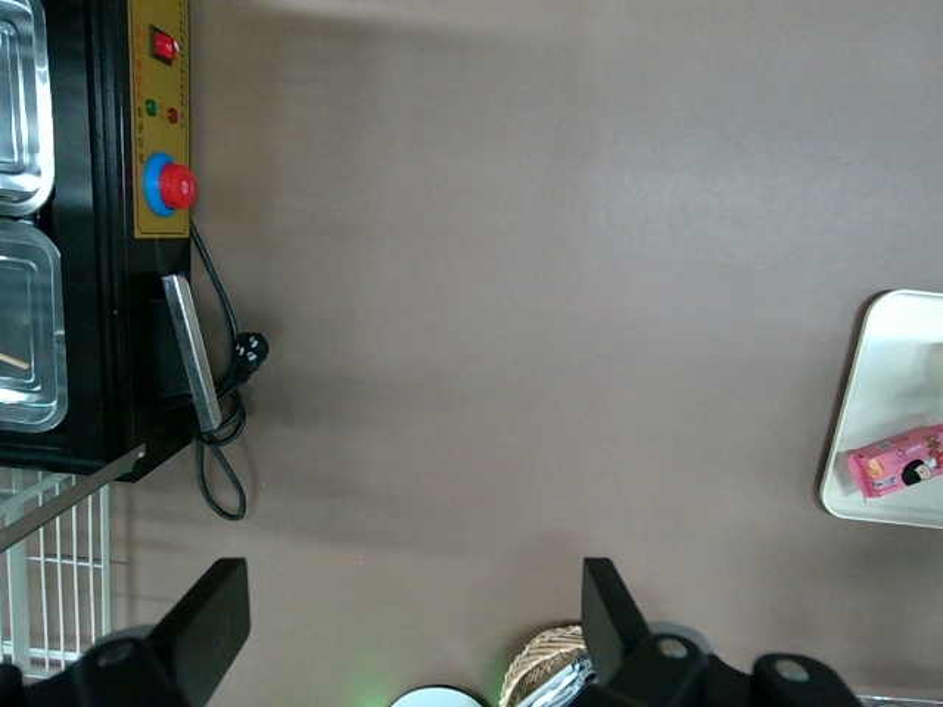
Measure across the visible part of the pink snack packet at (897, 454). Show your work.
Physical size ≈ 4.9 cm
Opposite edges: (892, 438), (909, 485)
Apparent size = √((909 - 892)² + (485 - 438)²) = 50 px
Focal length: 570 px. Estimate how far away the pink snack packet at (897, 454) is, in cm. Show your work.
Depth = focal length × physical size / apparent size = 570 × 4.9 / 50 = 55.9 cm
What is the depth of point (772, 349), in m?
0.609
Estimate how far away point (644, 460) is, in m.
0.640
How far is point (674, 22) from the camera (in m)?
0.546
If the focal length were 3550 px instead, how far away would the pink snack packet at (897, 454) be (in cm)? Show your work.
Depth = focal length × physical size / apparent size = 3550 × 4.9 / 50 = 347.9 cm
